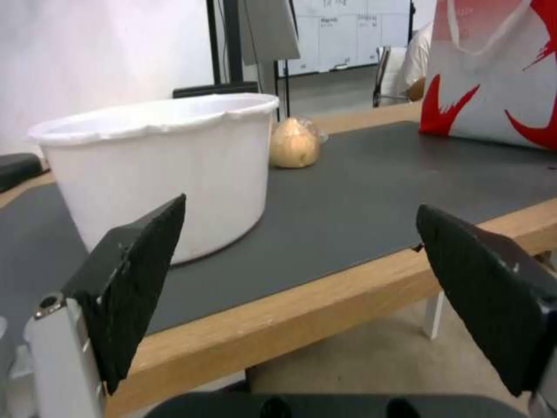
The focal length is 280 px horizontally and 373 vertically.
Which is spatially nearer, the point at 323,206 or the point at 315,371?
the point at 323,206

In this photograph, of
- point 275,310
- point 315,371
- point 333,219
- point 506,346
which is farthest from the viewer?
point 315,371

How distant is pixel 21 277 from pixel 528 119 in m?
0.625

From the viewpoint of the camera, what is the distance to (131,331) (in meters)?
0.085

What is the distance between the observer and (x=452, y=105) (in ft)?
1.601

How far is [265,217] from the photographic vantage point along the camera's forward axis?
31.3 centimetres

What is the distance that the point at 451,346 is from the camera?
1146 mm

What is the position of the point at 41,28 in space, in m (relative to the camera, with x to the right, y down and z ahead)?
(-0.527, -0.303, 0.620)

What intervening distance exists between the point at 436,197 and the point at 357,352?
961 mm

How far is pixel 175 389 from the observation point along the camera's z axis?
18.6 cm

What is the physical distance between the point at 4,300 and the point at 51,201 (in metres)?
0.221

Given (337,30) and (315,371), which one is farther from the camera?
(337,30)

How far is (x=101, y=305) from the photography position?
2.83 inches

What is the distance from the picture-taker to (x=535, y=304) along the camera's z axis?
0.230 feet

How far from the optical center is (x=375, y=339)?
3.949 ft

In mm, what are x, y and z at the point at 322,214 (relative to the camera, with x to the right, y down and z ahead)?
(49, 3, 312)

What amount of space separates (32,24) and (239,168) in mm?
683

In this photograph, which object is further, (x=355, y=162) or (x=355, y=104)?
(x=355, y=104)

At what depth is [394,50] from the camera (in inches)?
88.50

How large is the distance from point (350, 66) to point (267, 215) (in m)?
2.966

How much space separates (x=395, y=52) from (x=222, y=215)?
2.401 meters

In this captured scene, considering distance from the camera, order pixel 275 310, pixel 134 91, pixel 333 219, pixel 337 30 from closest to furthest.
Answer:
pixel 275 310, pixel 333 219, pixel 134 91, pixel 337 30

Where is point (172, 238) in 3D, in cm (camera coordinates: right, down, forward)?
(-4.2, 0.8, 11.2)
